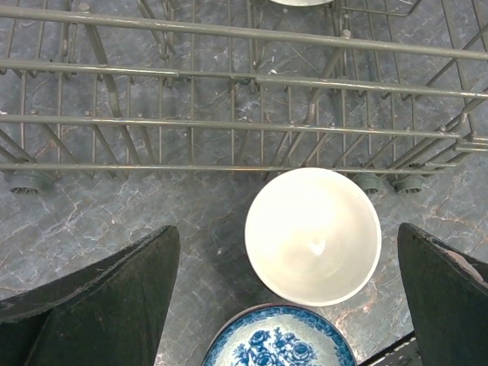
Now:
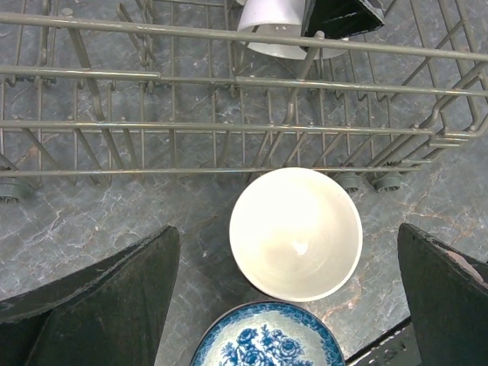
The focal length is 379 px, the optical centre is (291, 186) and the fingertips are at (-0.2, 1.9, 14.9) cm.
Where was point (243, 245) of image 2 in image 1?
[258, 245]
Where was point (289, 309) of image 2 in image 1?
[303, 314]
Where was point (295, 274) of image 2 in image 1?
[310, 276]
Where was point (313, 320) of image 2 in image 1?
[327, 326]
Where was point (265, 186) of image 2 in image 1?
[283, 186]
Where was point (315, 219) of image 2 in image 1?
[332, 220]
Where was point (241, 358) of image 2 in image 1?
[253, 360]
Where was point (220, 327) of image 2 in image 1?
[233, 330]
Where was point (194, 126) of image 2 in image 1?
[212, 125]
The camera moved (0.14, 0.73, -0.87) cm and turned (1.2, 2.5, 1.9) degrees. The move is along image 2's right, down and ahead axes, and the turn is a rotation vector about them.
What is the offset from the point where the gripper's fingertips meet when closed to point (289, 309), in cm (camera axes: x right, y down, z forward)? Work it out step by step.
In image 1: (303, 314)
Lens distortion: small
Without the rotation = (303, 314) rotated by (-1.2, -2.5, -1.9) degrees = (291, 323)
Shift in y = 323 - 309 = 14 px
Pixels from centre = 323 - 186 = 137 px
Depth = (focal length * move down - pixels from centre * move ahead) / shift = (379 * 0.73 - 137 * (-0.87)) / 14 = (276.67 - (-119.19)) / 14 = 395.86 / 14 = 28.3 cm
Right of the camera = (x - centre x) * depth / focal length = (289 - 291) * 28.3 / 379 = -0.1 cm
Down from the camera = (y - centre y) * depth / focal length = (309 - 186) * 28.3 / 379 = 9.2 cm
Offset = (right, down, depth) - fingertips = (-0.1, 9.2, 28.3) - (-0.2, 1.9, 14.9) = (0.1, 7.3, 13.4) cm
Between the fingers? no
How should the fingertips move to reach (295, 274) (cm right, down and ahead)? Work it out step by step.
In image 1: (310, 276)
Lens distortion: small
Without the rotation = (310, 276) rotated by (-1.2, -2.5, -1.9) degrees = (297, 284)
Shift in y = 284 - 274 = 10 px
Pixels from centre = 284 - 186 = 98 px
Depth = (focal length * move down - pixels from centre * move ahead) / shift = (379 * 0.73 - 98 * (-0.87)) / 10 = (276.67 - (-85.26)) / 10 = 361.93 / 10 = 36.2 cm
Right of the camera = (x - centre x) * depth / focal length = (295 - 291) * 36.2 / 379 = 0.4 cm
Down from the camera = (y - centre y) * depth / focal length = (274 - 186) * 36.2 / 379 = 8.4 cm
Offset = (right, down, depth) - fingertips = (0.4, 8.4, 36.2) - (-0.2, 1.9, 14.9) = (0.6, 6.5, 21.3) cm
Between the fingers? no
